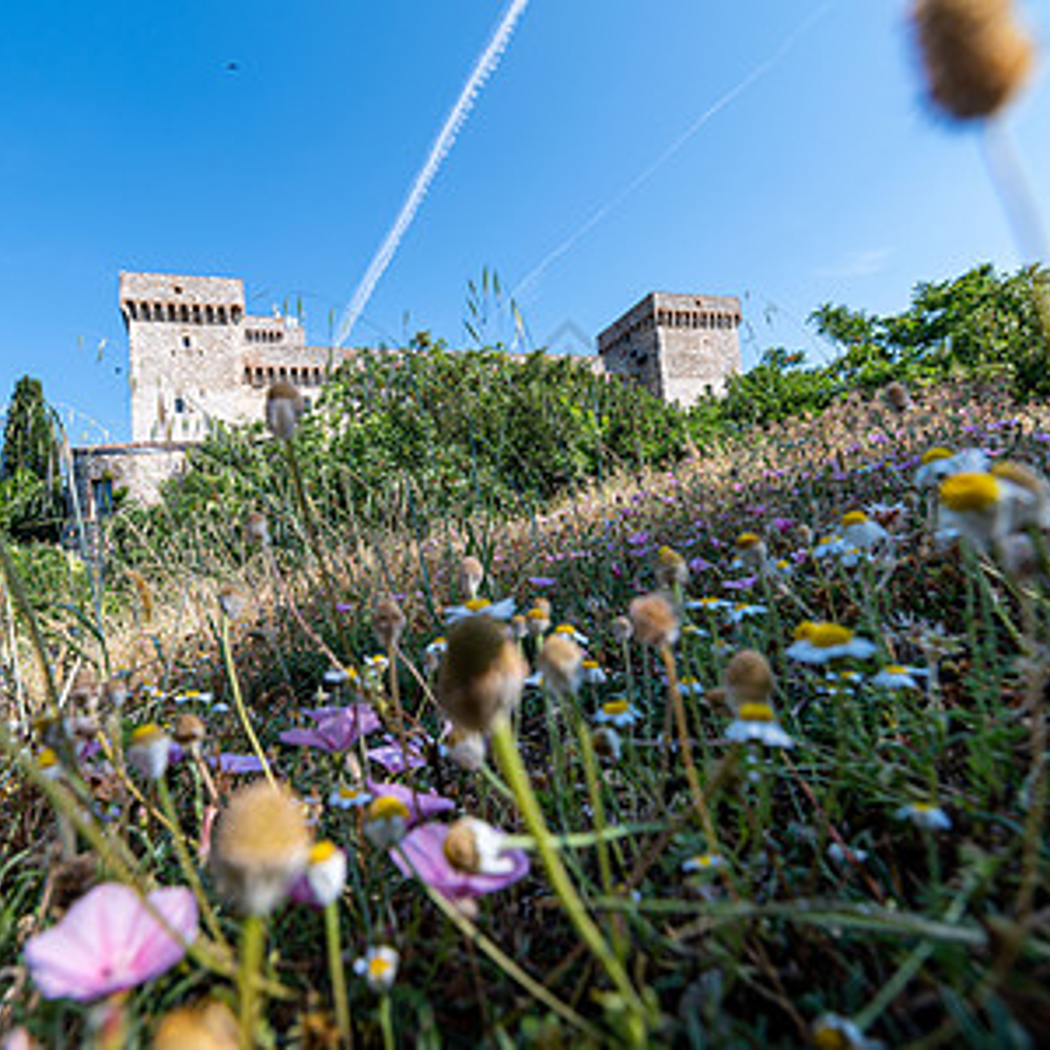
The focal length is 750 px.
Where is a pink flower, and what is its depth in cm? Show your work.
Position in the image: (113, 943)
Edge pixels: (33, 974), (197, 911)
Apparent size = sqrt((197 - 33)^2 + (974 - 911)^2) = 176 px
Real size ≈ 3.7 cm
Distance = focal length * real size / apparent size = 750 * 3.7 / 176 = 15.8 cm
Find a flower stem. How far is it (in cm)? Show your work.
Position in the image: (558, 866)
Edge pixels: (491, 729), (631, 1009)
Apparent size = sqrt((631 - 491)^2 + (1009 - 729)^2) = 313 px
Real size ≈ 6.2 cm
Distance = focal length * real size / apparent size = 750 * 6.2 / 313 = 14.9 cm
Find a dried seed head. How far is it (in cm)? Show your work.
Position in the image: (260, 848)
Edge pixels: (246, 911), (271, 785)
Apparent size = sqrt((271 - 246)^2 + (911 - 785)^2) = 128 px
Real size ≈ 2.3 cm
Distance = focal length * real size / apparent size = 750 * 2.3 / 128 = 13.5 cm
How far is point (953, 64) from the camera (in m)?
0.168
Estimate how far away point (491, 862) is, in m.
0.170
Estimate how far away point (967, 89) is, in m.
0.167
